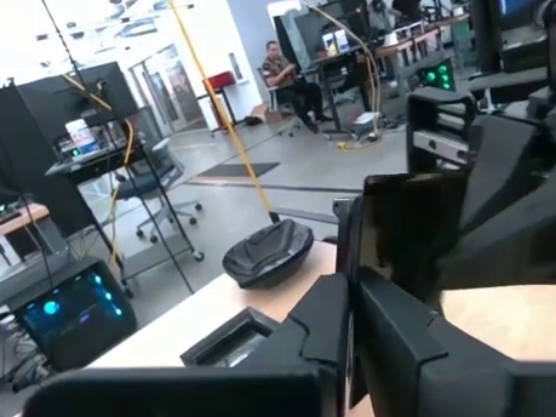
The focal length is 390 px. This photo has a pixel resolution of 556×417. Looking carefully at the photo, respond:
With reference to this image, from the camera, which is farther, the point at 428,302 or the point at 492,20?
the point at 492,20

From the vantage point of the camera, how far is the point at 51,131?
101.45 inches

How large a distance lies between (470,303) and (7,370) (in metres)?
2.738

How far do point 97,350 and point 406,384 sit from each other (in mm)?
2605

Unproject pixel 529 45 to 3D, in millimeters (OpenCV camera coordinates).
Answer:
(533, -345, 785)

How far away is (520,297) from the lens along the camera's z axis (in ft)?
1.436

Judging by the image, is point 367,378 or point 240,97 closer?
point 367,378

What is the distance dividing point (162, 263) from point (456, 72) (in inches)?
164.17

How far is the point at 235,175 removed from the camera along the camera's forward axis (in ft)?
15.775

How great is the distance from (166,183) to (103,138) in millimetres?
919

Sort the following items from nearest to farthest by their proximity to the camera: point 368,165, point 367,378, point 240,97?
1. point 367,378
2. point 368,165
3. point 240,97

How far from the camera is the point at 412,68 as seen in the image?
471.3cm

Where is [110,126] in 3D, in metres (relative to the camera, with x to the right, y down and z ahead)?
(-1.077, -0.530, 2.629)

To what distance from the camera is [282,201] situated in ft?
11.329

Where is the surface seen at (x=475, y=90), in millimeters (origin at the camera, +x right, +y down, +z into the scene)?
(471, -282, 899)

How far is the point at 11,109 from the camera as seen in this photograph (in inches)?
106.86

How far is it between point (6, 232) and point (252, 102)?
13.309 ft

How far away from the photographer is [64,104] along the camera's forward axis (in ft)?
8.456

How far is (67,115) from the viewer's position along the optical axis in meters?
2.586

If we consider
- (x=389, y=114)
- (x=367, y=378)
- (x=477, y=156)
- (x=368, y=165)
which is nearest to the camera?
(x=367, y=378)

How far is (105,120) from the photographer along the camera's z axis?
261.5cm

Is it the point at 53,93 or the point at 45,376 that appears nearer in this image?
the point at 45,376

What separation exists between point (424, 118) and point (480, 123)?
0.054 metres
